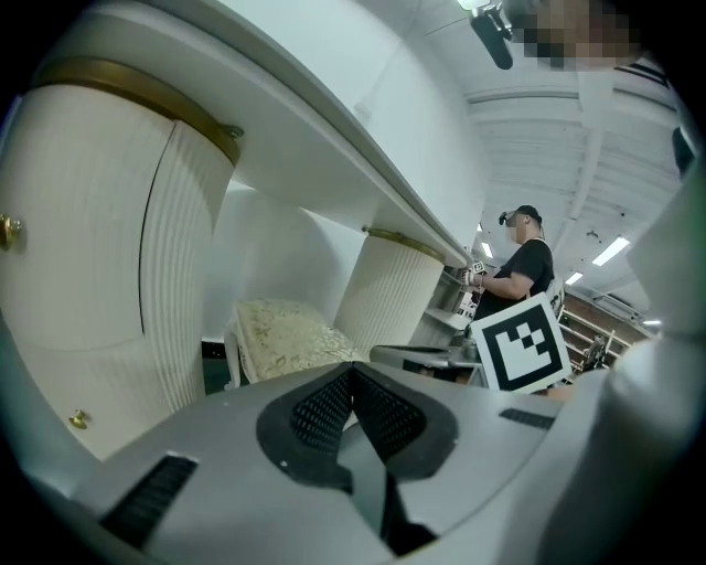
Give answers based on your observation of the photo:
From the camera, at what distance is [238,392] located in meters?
0.060

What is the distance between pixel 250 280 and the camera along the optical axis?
25.07 inches

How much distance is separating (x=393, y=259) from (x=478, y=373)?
0.389m

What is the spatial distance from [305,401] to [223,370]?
0.843m

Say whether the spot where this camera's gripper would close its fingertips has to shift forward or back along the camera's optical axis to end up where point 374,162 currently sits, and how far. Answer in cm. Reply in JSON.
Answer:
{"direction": "forward", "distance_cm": 7.8}

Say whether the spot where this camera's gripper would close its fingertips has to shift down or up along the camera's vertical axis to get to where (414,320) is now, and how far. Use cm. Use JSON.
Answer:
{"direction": "down", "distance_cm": 7.0}

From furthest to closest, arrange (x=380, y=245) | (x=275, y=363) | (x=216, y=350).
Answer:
(x=216, y=350) → (x=380, y=245) → (x=275, y=363)

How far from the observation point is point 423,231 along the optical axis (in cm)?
35.2

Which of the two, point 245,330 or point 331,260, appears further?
point 331,260

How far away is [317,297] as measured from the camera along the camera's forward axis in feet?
2.694

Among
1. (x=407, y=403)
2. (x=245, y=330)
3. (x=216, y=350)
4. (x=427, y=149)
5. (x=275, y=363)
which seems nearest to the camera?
(x=407, y=403)

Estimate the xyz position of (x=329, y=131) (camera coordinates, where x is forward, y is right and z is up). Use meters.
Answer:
(0.140, -0.026, 0.161)

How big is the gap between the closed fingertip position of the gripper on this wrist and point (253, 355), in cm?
26.3

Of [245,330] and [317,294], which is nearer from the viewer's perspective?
[245,330]

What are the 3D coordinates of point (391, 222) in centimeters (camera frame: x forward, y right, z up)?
(38.3, 8.9, 14.7)

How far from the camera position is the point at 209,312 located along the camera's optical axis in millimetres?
571

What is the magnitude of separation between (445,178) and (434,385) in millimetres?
1684

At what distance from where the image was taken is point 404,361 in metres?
0.158

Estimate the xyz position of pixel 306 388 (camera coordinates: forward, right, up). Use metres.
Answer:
(0.071, -0.023, -0.051)

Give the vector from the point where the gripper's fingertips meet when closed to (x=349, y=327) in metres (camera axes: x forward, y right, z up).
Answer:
(0.424, -0.024, -0.091)

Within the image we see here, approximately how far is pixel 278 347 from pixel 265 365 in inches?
2.11

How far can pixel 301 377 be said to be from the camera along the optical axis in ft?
0.267

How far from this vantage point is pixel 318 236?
73.4 centimetres

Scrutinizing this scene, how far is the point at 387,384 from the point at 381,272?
42.5 cm

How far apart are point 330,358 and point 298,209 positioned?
0.589 metres

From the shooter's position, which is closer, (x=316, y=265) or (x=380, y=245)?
(x=380, y=245)

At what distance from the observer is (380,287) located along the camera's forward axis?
0.489 metres
